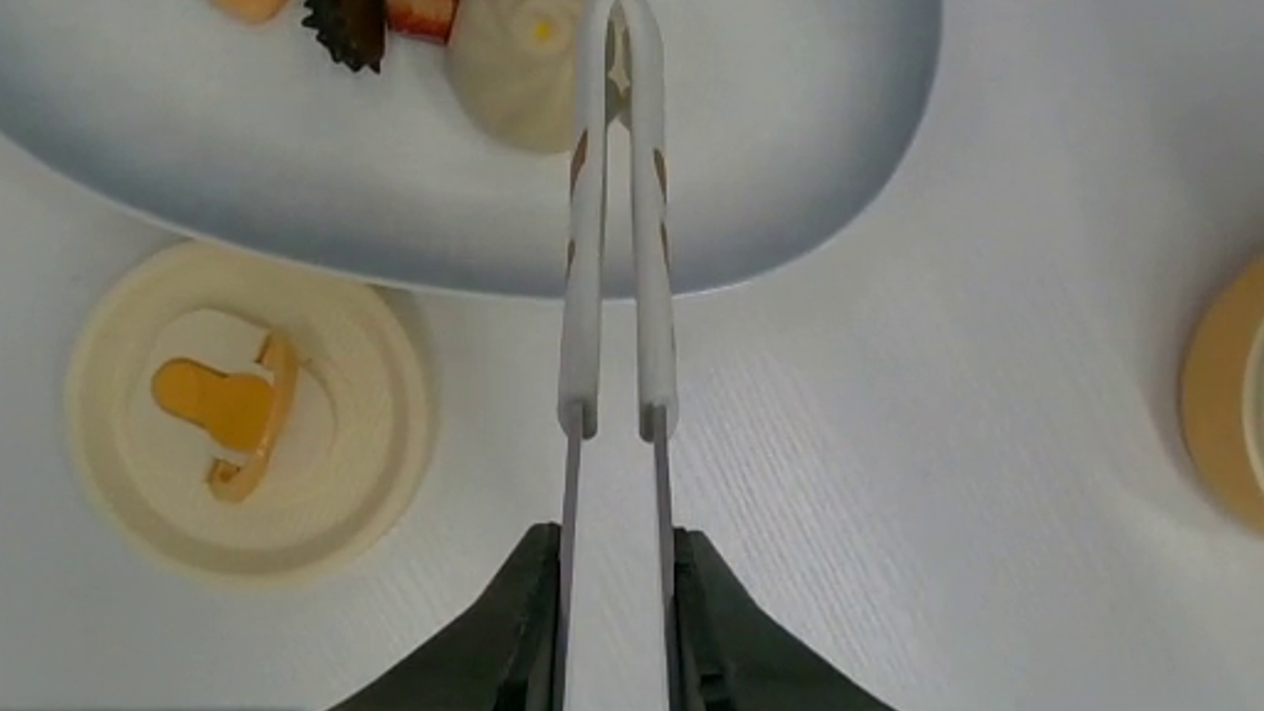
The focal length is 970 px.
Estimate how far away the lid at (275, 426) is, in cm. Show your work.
True size ≈ 11.7 cm
Opposite edges: (68, 375), (425, 464)
Size in pixels = sqrt((425 - 68)^2 + (464 - 375)^2) = 368 px
Depth = focal length * true size / size in pixels = 970 * 11.7 / 368 = 30.8 cm
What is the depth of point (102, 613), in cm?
32.7
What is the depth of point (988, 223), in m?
0.334
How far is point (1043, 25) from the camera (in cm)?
32.9
